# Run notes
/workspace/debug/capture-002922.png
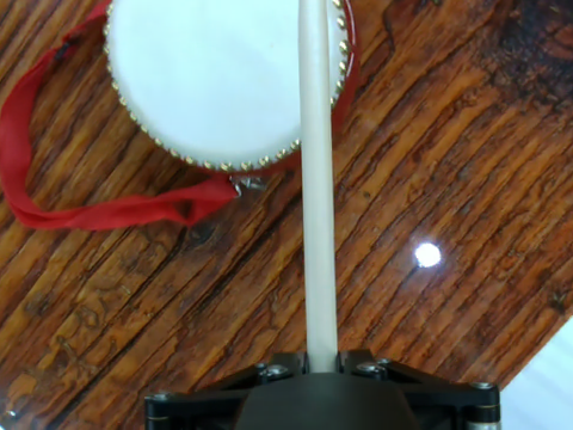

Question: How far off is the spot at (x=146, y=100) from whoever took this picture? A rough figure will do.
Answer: 38 centimetres

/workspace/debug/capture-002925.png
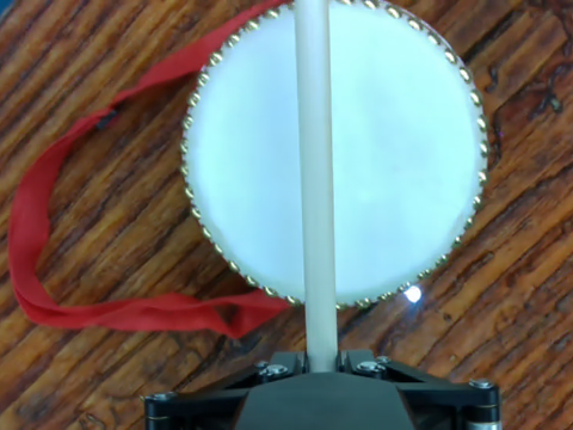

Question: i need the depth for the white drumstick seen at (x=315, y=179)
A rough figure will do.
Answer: 17 centimetres

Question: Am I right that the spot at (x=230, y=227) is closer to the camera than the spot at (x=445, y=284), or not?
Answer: yes

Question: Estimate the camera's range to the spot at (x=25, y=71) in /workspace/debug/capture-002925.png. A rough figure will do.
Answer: 40 centimetres

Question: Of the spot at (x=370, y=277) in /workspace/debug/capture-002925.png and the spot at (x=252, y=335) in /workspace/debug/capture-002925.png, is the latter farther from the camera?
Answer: yes

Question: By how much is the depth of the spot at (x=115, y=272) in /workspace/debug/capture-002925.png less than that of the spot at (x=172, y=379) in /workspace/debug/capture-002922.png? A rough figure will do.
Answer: 12 centimetres

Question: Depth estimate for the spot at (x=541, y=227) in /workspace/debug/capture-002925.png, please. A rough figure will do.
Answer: 39 centimetres

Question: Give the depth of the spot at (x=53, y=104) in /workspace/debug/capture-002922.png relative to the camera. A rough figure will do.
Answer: 50 centimetres

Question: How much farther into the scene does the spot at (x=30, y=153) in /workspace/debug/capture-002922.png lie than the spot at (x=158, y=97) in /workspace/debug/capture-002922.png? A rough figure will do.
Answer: 14 centimetres

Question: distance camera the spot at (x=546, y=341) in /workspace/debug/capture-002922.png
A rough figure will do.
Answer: 49 centimetres

